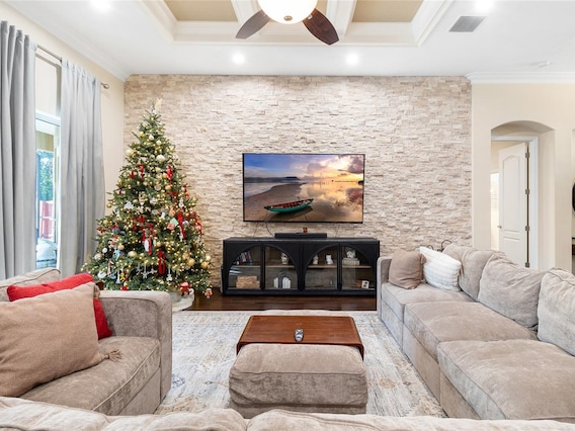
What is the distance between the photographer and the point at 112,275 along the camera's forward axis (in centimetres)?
362

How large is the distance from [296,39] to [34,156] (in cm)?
292

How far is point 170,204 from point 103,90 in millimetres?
1904

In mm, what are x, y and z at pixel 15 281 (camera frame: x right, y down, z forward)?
(-1408, 344, 1699)

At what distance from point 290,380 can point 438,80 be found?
15.0 ft

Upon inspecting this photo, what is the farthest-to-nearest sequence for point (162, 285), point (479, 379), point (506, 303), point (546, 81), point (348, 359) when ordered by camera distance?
1. point (546, 81)
2. point (162, 285)
3. point (506, 303)
4. point (348, 359)
5. point (479, 379)

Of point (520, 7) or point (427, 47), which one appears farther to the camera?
point (427, 47)

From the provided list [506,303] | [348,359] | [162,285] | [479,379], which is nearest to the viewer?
[479,379]

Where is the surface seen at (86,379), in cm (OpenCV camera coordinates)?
(-83, 68, 135)

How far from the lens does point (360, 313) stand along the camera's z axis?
3527 millimetres

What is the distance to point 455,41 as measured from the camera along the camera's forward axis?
3.59m

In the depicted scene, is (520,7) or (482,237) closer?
(520,7)

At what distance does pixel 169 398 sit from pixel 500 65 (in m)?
5.18

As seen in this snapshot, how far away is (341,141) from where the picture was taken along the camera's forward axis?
4.60m

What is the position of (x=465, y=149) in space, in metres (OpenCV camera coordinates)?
(2.56, -0.95, 4.56)

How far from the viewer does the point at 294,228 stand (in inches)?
184

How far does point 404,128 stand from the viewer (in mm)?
4564

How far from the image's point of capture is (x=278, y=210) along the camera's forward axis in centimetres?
461

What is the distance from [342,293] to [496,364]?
2.88 metres

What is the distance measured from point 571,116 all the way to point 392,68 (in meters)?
2.69

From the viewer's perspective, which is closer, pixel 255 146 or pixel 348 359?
pixel 348 359

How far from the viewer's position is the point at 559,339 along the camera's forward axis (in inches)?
64.6

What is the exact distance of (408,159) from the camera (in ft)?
15.0
